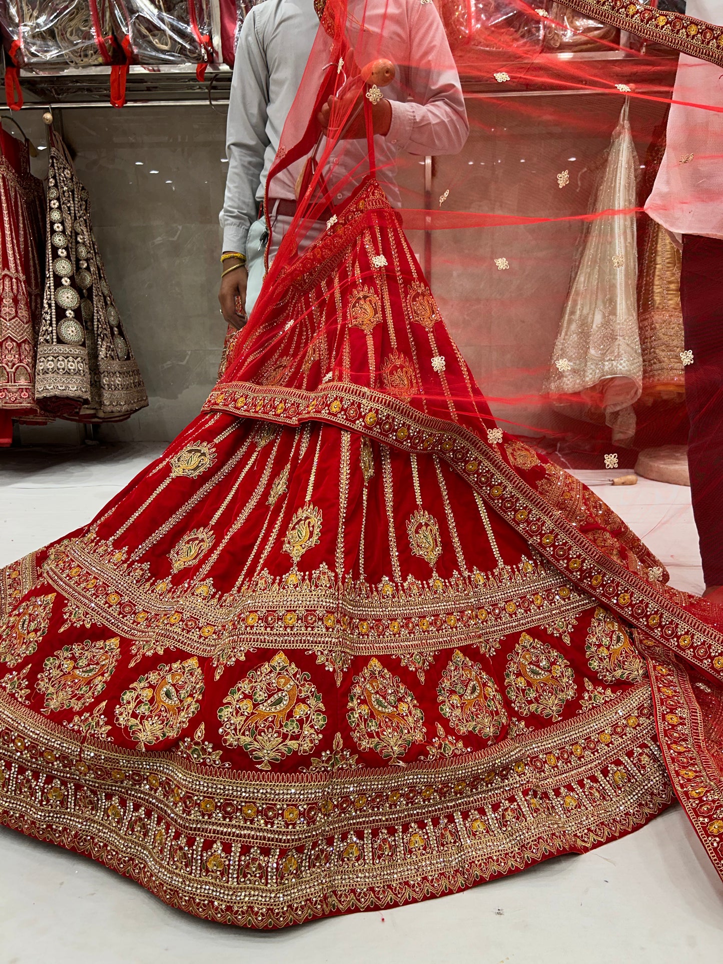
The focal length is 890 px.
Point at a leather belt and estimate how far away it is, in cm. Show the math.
Position in the image: (288, 209)
Endpoints: (258, 205), (330, 215)
Span in the image = √((330 - 258)² + (215 - 205)²) = 73 px
Actual span ≈ 18.2 cm
Depth = focal length · actual span / span in the image = 890 · 18.2 / 73 = 221.9 cm
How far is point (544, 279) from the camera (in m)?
1.918
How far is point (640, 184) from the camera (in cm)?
189.5
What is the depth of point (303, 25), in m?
2.394
